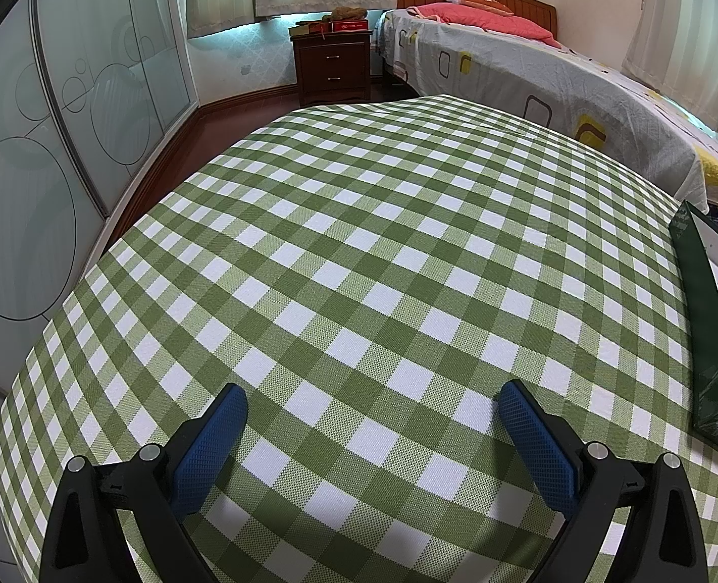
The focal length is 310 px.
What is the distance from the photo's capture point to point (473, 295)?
139 mm

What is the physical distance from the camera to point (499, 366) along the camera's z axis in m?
0.12

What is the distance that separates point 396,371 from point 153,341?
0.12 meters

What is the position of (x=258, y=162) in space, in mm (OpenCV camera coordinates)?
(-81, -103, 223)

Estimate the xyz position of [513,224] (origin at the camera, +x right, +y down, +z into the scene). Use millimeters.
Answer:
(95, -42, 170)

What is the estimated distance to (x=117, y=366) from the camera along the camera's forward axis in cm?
12.2

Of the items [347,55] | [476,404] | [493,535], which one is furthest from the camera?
[347,55]

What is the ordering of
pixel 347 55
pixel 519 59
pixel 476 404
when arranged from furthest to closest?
pixel 347 55 > pixel 519 59 > pixel 476 404

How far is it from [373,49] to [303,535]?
90.08 inches

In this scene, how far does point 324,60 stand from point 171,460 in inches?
78.31

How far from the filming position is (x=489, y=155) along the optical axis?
22.5 cm

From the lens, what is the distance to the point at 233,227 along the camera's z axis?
17.7 centimetres

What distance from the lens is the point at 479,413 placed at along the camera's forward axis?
0.11 meters

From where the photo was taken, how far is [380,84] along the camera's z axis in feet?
6.09

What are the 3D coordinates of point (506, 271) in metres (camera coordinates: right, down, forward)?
(0.076, -0.011, 0.148)

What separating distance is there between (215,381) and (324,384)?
48mm

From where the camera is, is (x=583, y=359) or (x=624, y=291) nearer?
(x=583, y=359)

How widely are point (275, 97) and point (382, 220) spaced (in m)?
2.24

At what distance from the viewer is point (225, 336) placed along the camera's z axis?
0.432 feet

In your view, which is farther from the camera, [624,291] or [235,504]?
[624,291]

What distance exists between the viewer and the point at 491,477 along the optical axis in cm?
9.0

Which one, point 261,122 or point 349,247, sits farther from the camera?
point 261,122

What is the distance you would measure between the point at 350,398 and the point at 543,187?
0.21m
